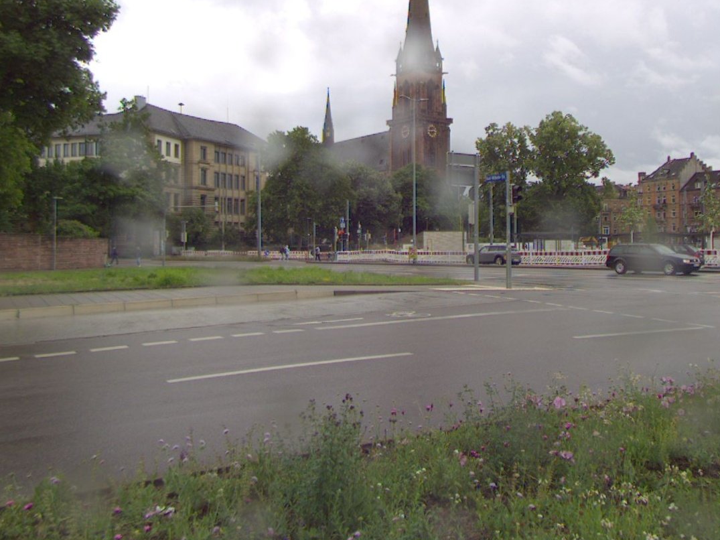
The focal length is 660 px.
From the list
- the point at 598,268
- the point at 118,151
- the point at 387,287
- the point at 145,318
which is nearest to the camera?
the point at 145,318

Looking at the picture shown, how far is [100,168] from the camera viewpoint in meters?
57.9

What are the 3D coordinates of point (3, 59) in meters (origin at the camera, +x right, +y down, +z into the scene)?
(-9.63, -5.47, 17.44)

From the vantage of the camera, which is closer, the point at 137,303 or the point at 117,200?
the point at 137,303

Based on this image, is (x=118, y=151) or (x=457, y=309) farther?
(x=118, y=151)

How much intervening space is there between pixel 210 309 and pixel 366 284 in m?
4.13

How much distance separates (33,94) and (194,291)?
8926mm

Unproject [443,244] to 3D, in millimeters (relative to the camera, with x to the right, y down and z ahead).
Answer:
(7851, -2348, 62711)

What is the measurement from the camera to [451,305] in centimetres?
1318

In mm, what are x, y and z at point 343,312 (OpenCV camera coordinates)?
(-303, 746, 12184)

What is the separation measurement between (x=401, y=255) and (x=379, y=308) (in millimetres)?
47479

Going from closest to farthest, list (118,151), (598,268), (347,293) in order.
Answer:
(347,293)
(598,268)
(118,151)

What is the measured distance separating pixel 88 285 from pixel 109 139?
162ft

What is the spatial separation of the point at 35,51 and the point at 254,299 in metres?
8.67

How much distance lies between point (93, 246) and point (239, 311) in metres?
42.1

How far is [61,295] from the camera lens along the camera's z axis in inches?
573

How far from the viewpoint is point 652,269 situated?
30.8 metres

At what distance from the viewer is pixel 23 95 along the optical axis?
18.6m

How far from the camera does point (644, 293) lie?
16369 millimetres

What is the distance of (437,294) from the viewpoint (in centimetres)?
1531

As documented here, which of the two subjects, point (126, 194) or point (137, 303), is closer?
point (137, 303)

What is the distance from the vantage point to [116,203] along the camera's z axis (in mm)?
59979

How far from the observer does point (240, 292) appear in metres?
15.4
